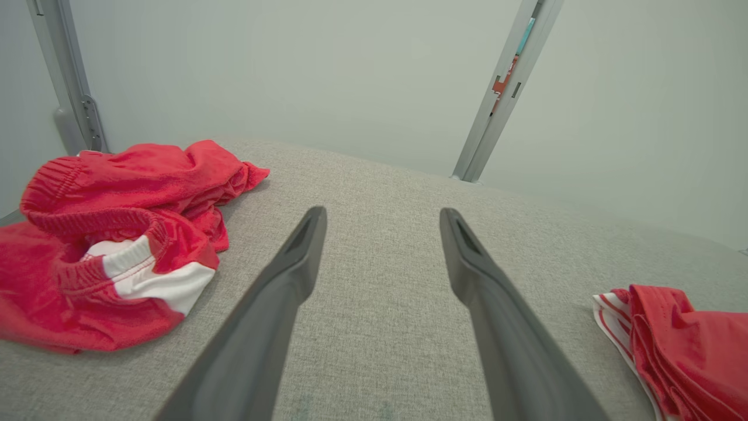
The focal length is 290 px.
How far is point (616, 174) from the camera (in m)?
0.73
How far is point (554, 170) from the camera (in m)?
0.73
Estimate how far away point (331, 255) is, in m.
0.25
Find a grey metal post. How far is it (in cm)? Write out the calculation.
Location: (506, 88)
Edge pixels: (491, 81), (521, 94)
Size in the image = √((521 − 491)² + (94 − 81)²) = 33 px
True size ≈ 7.7 cm
Depth = focal length × true size ÷ size in the image = 290 × 7.7 ÷ 33 = 67.7 cm
